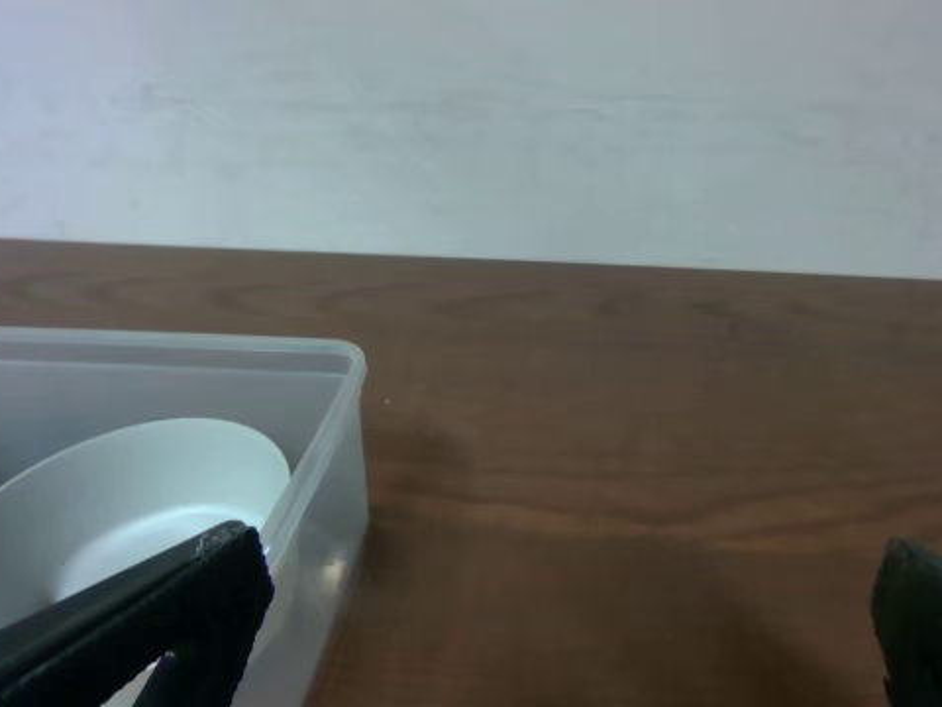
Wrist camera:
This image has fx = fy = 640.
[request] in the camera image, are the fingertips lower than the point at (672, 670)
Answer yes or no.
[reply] No
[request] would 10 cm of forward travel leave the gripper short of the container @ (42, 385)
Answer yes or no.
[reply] Yes
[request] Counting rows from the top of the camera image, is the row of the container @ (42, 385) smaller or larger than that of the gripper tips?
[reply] Smaller
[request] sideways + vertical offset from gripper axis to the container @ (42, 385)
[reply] Left by 0.248 m and down by 0.068 m
